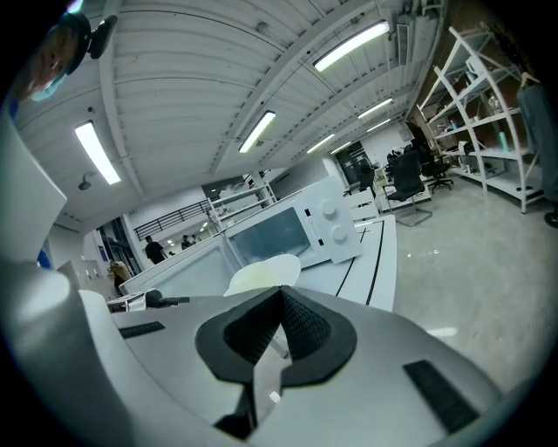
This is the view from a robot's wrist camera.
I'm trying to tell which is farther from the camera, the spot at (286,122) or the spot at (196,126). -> spot at (286,122)
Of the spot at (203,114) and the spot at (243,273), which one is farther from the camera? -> spot at (203,114)
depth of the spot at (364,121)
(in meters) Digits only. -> 3.41
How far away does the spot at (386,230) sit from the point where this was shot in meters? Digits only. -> 0.41
